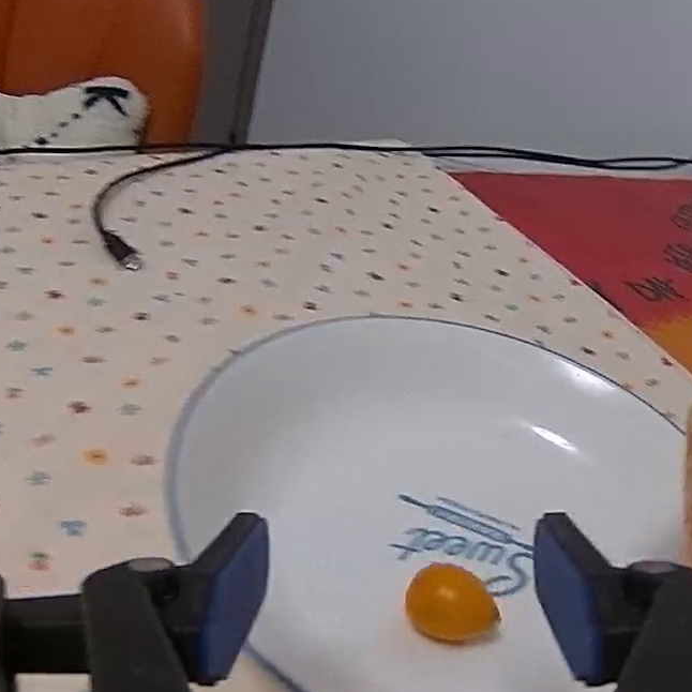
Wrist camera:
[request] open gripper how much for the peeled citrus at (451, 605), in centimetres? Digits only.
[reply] 2.6
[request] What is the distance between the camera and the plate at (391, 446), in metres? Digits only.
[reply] 0.313
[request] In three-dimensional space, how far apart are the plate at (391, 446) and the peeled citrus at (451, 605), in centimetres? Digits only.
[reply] 8.6
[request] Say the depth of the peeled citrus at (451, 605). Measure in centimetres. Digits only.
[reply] 24.0
